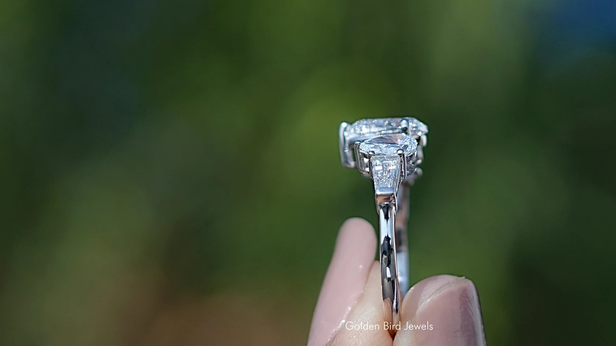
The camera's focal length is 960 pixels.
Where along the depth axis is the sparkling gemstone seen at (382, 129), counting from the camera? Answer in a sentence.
I'd say 11 centimetres.
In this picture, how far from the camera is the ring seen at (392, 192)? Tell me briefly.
10 centimetres or so.
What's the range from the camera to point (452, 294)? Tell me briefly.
Around 10 centimetres.
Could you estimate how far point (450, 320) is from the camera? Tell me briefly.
Somewhere near 9 centimetres.
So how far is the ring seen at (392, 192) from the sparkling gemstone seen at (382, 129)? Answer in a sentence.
My estimate is 1 centimetre.
